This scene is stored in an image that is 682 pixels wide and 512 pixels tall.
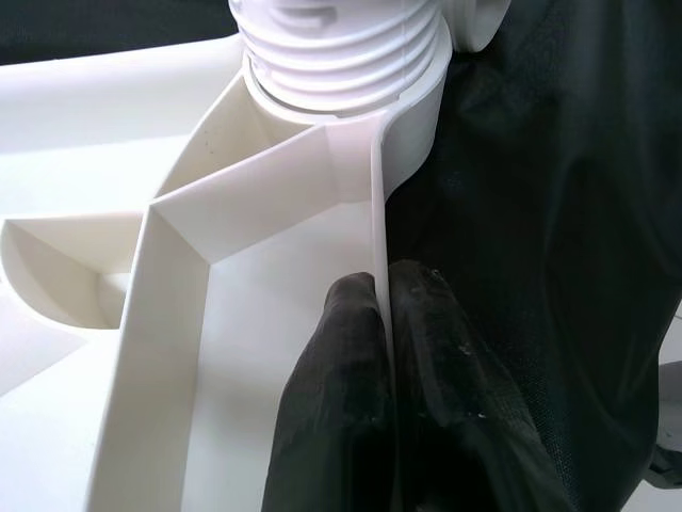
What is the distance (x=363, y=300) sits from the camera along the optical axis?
0.247 feet

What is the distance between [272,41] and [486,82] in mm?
109

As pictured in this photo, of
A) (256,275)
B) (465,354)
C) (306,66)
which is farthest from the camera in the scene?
(256,275)

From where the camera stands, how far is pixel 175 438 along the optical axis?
118mm

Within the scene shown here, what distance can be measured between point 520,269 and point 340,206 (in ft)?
0.206

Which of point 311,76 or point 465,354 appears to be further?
point 311,76

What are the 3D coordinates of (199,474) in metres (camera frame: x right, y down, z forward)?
(-0.040, 0.060, 0.117)

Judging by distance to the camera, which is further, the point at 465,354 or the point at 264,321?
the point at 264,321

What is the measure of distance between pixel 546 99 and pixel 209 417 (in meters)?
0.171

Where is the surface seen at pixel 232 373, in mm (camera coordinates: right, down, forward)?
(-34, 36, 130)

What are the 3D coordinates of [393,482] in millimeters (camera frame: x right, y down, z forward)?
(7, 34, 63)

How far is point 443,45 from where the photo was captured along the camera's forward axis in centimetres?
11.7

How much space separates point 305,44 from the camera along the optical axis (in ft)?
0.335

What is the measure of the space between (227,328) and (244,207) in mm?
39

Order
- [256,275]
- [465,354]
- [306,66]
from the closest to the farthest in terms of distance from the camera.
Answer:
[465,354], [306,66], [256,275]

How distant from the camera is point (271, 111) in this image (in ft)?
0.415

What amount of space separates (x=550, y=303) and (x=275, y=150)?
0.096 meters

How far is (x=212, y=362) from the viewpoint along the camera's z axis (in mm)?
133

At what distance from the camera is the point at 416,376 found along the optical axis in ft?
0.203

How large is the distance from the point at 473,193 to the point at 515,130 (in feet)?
0.118

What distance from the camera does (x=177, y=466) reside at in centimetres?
11.6

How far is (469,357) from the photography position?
0.201 ft
